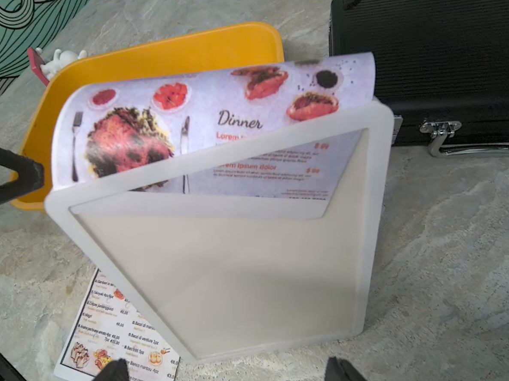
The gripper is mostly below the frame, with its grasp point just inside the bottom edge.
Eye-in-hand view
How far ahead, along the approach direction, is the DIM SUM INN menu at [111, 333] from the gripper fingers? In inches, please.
6.6in.
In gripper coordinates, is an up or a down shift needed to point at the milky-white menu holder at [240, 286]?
Down.
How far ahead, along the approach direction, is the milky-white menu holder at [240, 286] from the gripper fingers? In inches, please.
3.7in.
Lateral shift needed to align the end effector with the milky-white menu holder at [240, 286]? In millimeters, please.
Right 13mm.
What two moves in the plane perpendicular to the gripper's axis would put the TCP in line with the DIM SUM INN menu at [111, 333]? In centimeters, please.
Left 12.1cm, down 16.7cm.
